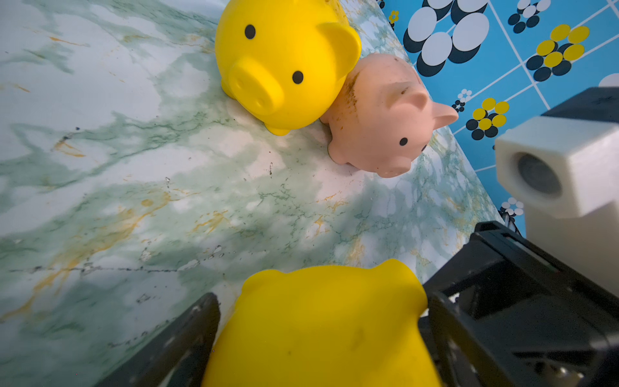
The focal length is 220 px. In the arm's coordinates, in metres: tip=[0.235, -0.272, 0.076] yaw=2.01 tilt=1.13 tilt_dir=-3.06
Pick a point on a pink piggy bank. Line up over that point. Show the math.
Pink piggy bank: pixel (383, 117)
Spot straight below the gripper: (258, 310)
Offset right in the picture ≈ 0.058 m
Offset up in the picture ≈ 0.133 m
Picture right, in the arm's axes = (cos(yaw), sin(yaw)) = (cos(2.01), sin(2.01)) = (-0.425, 0.905)
Picture up, in the arm's axes = (-sin(yaw), cos(yaw)) = (-0.905, -0.425)
Move = offset right × picture right + offset up × picture up = 0.058 × (-0.425, 0.905) + 0.133 × (-0.905, -0.425) = (-0.145, -0.004) m
Goal = tip + move = (0.235, -0.272) + (-0.145, -0.004) = (0.090, -0.276) m
Length of the move = √((-0.145)² + (-0.004)²) = 0.145 m
Already lined up (within 0.02 m)? 0.145 ≥ 0.02, so no
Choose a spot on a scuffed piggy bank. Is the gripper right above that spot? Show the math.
Scuffed piggy bank: pixel (287, 44)
Spot straight below the gripper: (258, 310)
Offset right in the picture ≈ -0.036 m (as if seen from straight overhead; perspective puts the point's pixel right of the landing spot)
Offset up in the picture ≈ 0.130 m
Picture right, in the arm's axes = (cos(yaw), sin(yaw)) = (cos(2.01), sin(2.01)) = (-0.425, 0.905)
Picture up, in the arm's axes = (-sin(yaw), cos(yaw)) = (-0.905, -0.425)
Move = offset right × picture right + offset up × picture up = -0.036 × (-0.425, 0.905) + 0.130 × (-0.905, -0.425) = (-0.102, -0.088) m
Goal = tip + move = (0.235, -0.272) + (-0.102, -0.088) = (0.133, -0.360) m
Length of the move = √((-0.102)² + (-0.088)²) = 0.135 m
Lined up (within 0.02 m)? 0.135 ≥ 0.02, so no
